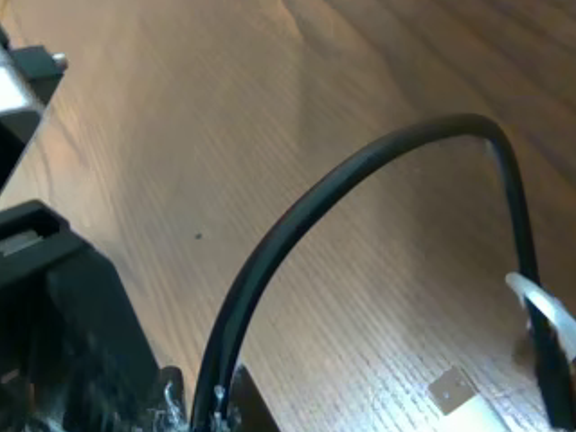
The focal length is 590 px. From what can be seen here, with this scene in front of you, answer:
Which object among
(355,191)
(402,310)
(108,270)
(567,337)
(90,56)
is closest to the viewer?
(108,270)

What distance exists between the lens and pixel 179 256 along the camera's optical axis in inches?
13.35

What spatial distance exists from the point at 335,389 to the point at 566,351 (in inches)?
3.53

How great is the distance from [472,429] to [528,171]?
8.5 cm

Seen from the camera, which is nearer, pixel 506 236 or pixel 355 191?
pixel 506 236

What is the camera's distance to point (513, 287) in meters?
0.19

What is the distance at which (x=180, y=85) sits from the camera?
14.33 inches

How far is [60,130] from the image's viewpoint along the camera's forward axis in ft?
1.68

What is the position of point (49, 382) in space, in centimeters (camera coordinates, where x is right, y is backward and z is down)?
(-6.3, -14.7, 4.5)

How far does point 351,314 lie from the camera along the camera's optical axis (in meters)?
0.24

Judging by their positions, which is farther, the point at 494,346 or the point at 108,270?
the point at 494,346

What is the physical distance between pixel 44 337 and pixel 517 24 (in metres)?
0.18

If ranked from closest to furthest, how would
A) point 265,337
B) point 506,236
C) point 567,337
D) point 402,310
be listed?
point 567,337 → point 506,236 → point 402,310 → point 265,337

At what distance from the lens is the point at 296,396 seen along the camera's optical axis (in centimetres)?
25.7

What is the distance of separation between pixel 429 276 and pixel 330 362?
2.27 inches

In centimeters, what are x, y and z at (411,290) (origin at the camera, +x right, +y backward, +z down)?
(4.4, -22.4, 2.7)

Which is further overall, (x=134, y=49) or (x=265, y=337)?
(x=134, y=49)

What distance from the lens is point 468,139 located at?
216mm

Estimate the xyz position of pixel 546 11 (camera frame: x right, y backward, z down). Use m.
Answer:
(0.081, -0.203, -0.066)

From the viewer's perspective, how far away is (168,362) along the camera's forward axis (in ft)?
1.09

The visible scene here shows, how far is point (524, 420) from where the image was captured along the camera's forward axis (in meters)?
0.19

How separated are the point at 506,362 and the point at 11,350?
0.490ft

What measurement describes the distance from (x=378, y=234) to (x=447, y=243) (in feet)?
0.10
